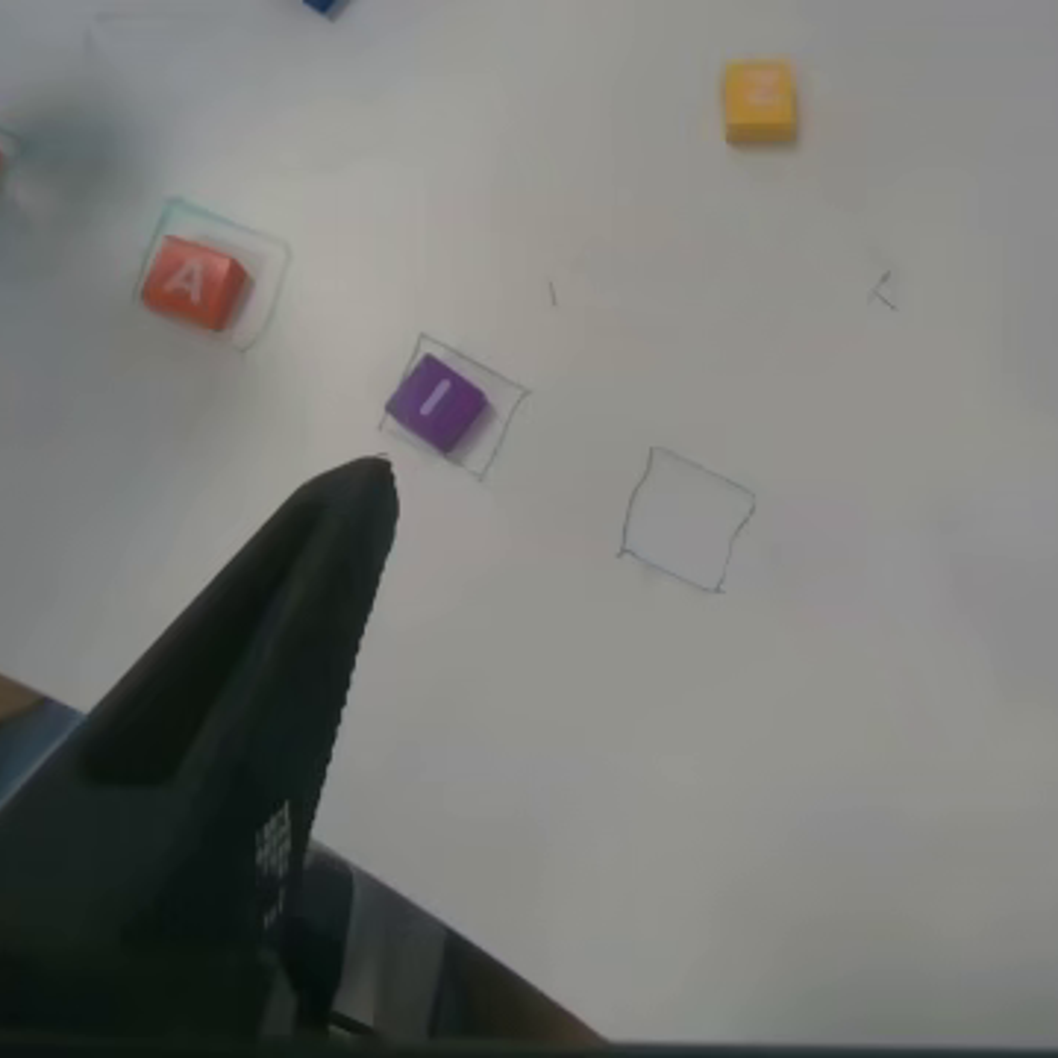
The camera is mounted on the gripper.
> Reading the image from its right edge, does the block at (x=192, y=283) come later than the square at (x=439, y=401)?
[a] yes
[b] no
a
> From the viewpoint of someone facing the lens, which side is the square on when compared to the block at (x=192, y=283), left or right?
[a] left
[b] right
a
